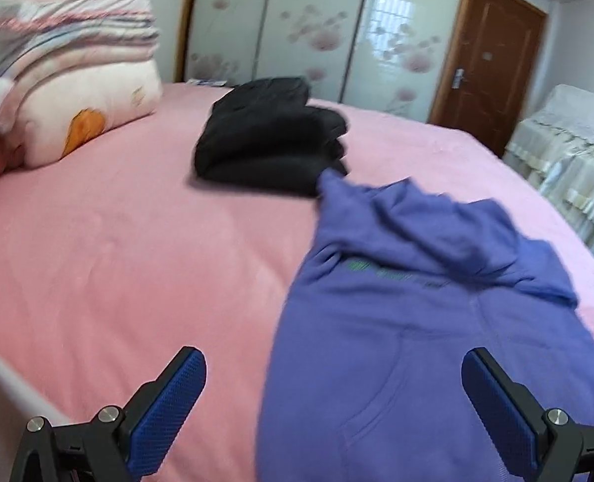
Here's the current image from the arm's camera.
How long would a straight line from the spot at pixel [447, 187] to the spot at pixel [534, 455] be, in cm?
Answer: 77.4
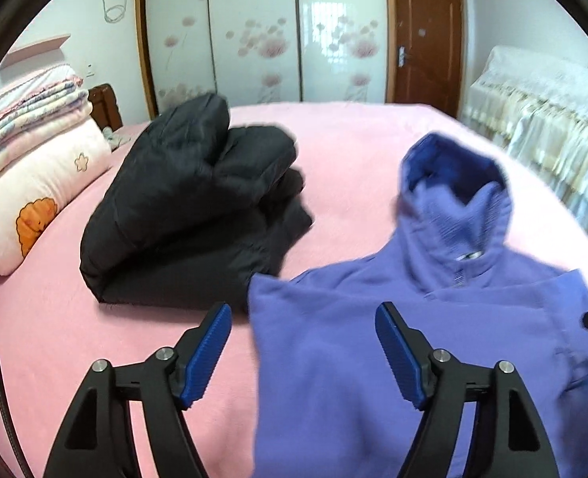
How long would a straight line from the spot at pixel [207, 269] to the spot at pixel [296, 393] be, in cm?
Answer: 13.9
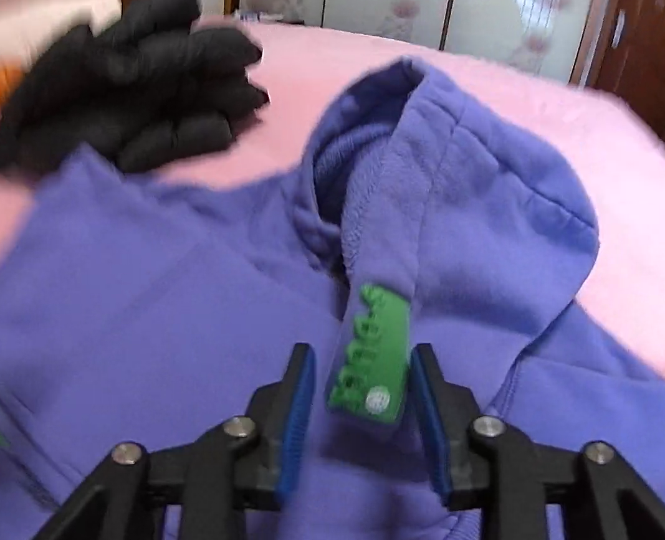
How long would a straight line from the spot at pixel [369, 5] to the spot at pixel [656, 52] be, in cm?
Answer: 198.2
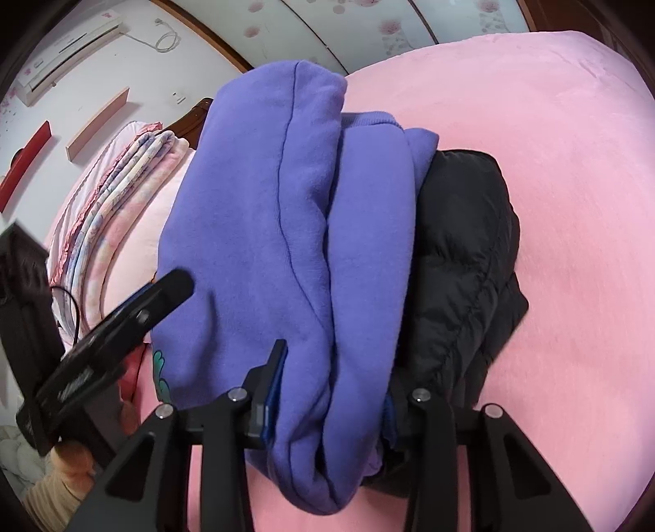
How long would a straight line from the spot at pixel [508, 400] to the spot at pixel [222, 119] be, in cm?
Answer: 30.3
